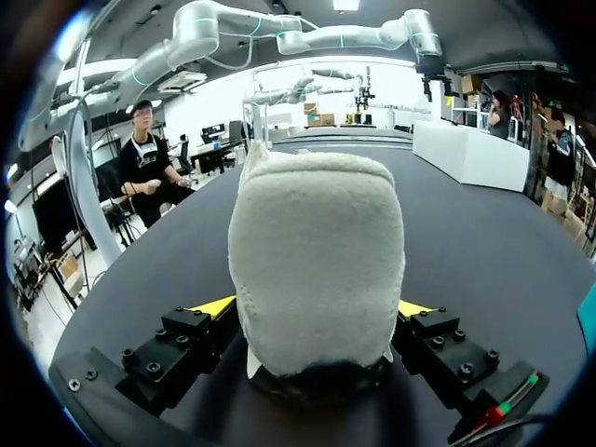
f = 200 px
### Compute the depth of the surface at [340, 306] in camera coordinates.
Close to 5.8 cm.

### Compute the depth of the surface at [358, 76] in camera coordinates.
Close to 122.6 cm.

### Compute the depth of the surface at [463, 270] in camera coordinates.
Close to 15.4 cm.

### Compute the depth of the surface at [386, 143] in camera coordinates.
Close to 99.5 cm.

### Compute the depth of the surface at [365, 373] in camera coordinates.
Close to 6.0 cm.

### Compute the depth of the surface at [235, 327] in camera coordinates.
Close to 9.7 cm.

